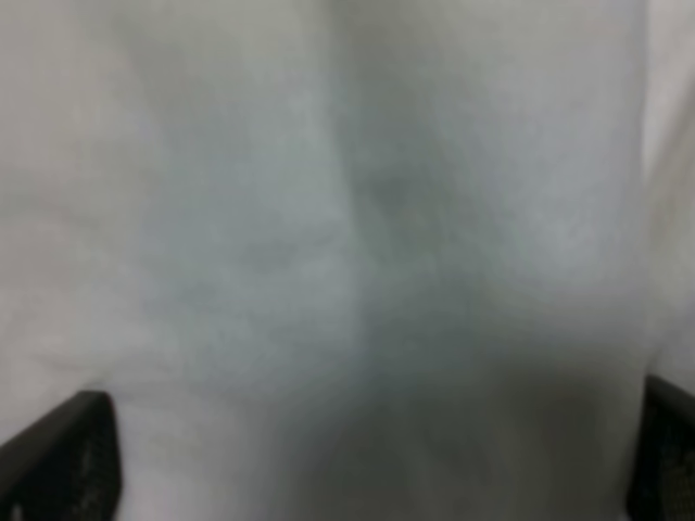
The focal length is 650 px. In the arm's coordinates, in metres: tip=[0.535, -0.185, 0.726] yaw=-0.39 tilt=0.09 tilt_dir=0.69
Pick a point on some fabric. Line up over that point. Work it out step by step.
Fabric: at (339, 241)
Where the gripper would land: (369, 430)
Error right in the image ≈ -0.005 m
Error up in the image ≈ 0.036 m
Image right, in the arm's axes = (cos(yaw), sin(yaw)) = (cos(-0.39), sin(-0.39)) = (0.925, -0.380)
Image up, in the arm's axes = (-sin(yaw), cos(yaw)) = (0.380, 0.925)
Move = error right * image right + error up * image up = -0.005 * (0.925, -0.380) + 0.036 * (0.380, 0.925) = (0.009, 0.035) m
Target = tip + move = (0.535, -0.185) + (0.009, 0.035) = (0.544, -0.150) m
Distance to move = sqrt(0.009^2 + 0.035^2) = 0.036 m
Lined up already (within 0.02 m)? 0.036 >= 0.02, so no
